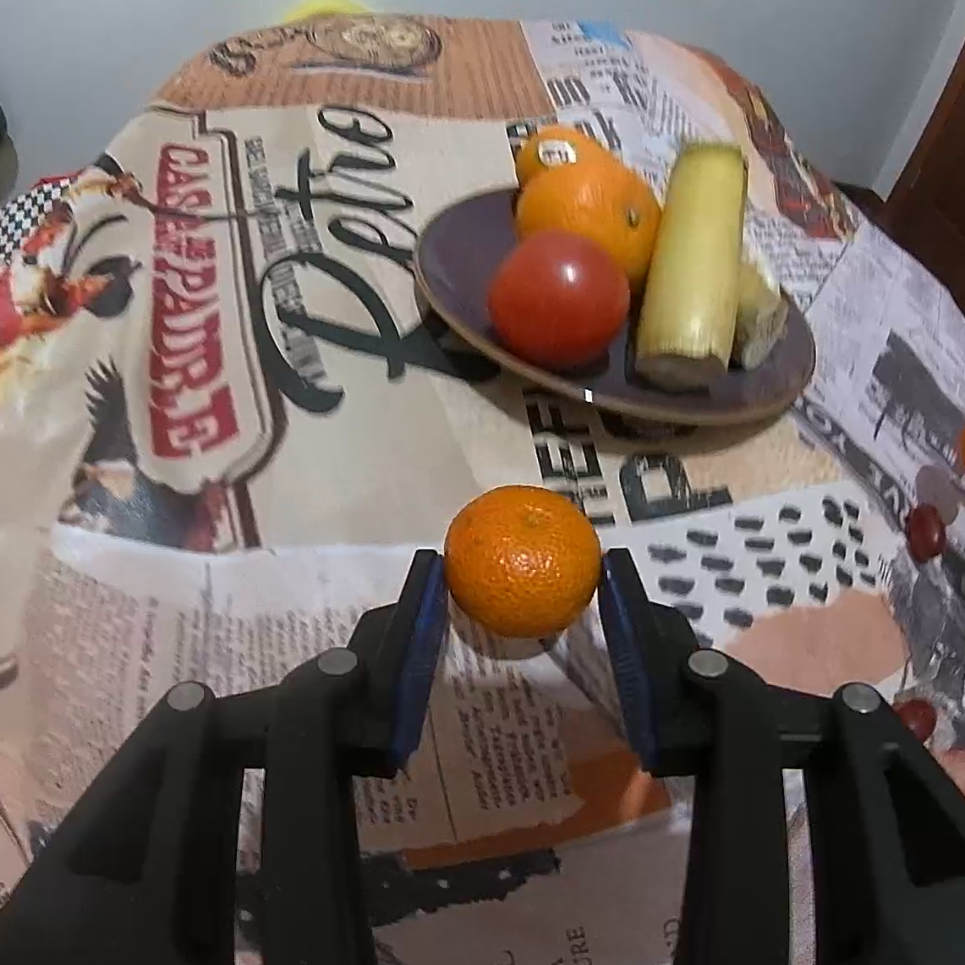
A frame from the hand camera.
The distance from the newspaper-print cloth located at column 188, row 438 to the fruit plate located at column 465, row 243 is 15.2 cm.
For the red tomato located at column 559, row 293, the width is 4.5 cm.
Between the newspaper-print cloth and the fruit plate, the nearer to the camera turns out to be the newspaper-print cloth.
